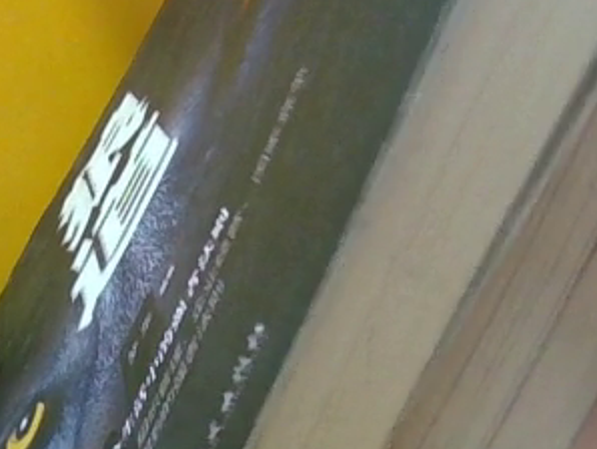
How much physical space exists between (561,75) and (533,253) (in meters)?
0.039

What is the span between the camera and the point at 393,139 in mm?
74

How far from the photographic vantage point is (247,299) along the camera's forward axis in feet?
0.293

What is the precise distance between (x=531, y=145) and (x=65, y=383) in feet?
0.344

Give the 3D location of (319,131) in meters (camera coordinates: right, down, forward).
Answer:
(0.002, -0.010, 0.090)

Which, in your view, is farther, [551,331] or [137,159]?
[137,159]

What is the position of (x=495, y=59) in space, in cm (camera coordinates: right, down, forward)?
(1.7, -1.5, 7.3)

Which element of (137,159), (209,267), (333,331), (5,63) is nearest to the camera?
(333,331)

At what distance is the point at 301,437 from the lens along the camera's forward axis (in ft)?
0.246

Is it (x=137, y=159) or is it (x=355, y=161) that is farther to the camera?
(x=137, y=159)

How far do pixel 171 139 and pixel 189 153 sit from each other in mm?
20

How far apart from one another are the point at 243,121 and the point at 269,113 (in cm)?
1.0

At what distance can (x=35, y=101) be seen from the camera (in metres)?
0.273

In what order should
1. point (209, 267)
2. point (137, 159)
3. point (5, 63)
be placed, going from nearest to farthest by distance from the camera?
point (209, 267) → point (137, 159) → point (5, 63)

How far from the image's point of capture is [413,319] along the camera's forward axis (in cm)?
7.5

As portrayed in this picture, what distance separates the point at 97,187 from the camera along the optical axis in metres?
0.205

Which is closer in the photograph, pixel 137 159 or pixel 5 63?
pixel 137 159

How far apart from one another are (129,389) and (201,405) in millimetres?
29

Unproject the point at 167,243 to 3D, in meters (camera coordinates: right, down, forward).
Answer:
(-0.022, 0.003, 0.126)

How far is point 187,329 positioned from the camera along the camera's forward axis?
0.102 m

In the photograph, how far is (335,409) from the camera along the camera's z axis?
0.247ft

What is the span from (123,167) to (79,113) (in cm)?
10.3

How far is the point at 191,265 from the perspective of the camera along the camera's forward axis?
0.111 metres
